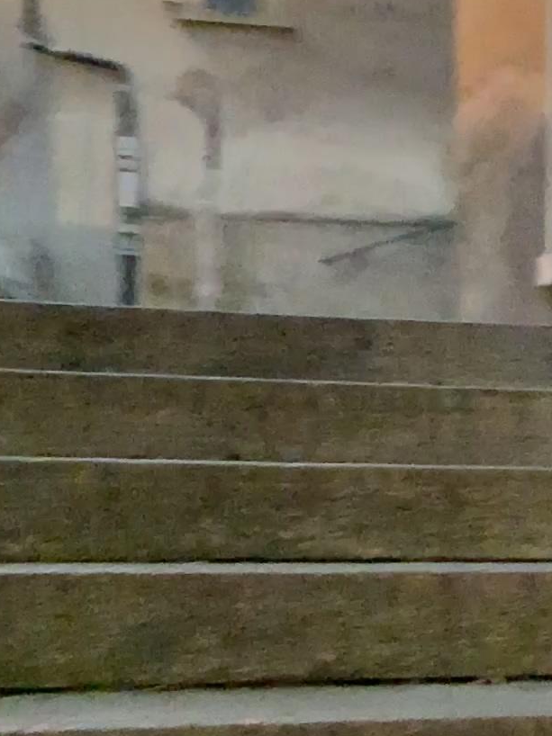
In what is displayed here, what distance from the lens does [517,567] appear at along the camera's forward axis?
2.16 metres

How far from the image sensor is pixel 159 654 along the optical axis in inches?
78.8

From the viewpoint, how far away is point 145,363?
2845mm

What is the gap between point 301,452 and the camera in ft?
8.64

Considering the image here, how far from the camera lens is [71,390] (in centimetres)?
270

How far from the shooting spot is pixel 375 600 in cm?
208

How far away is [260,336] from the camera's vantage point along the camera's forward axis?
3.01 meters

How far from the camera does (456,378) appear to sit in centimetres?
290
